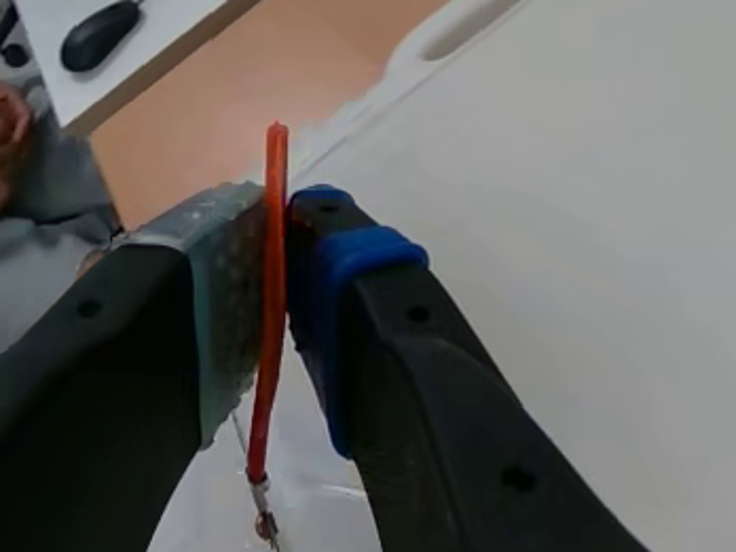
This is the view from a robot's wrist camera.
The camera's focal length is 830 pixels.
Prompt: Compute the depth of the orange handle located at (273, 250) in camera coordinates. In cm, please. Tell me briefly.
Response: The range from the camera to the orange handle located at (273, 250) is 12.4 cm.

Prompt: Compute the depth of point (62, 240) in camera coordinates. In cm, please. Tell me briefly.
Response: The range from the camera to point (62, 240) is 107.7 cm.

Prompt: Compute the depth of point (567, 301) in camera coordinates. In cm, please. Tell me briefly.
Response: The range from the camera to point (567, 301) is 27.4 cm.

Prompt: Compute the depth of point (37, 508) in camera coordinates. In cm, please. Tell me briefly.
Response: The range from the camera to point (37, 508) is 7.3 cm.

